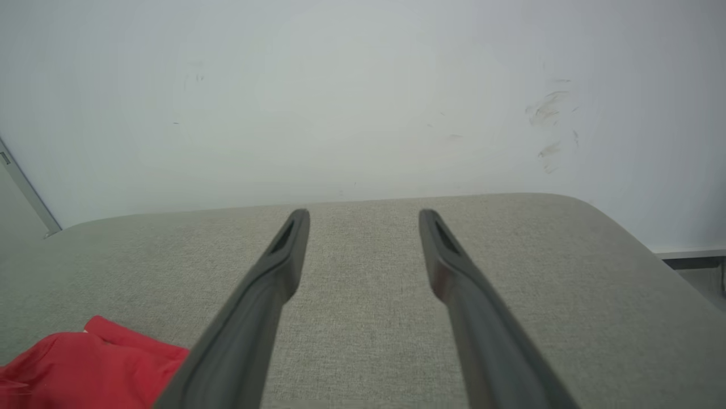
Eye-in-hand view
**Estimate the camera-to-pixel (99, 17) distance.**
58.1 centimeters

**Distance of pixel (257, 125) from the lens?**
65.0 centimeters

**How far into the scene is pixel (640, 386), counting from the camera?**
20.3 centimeters

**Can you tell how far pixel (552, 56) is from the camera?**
52.1 centimeters

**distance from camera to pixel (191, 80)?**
62.2 centimeters

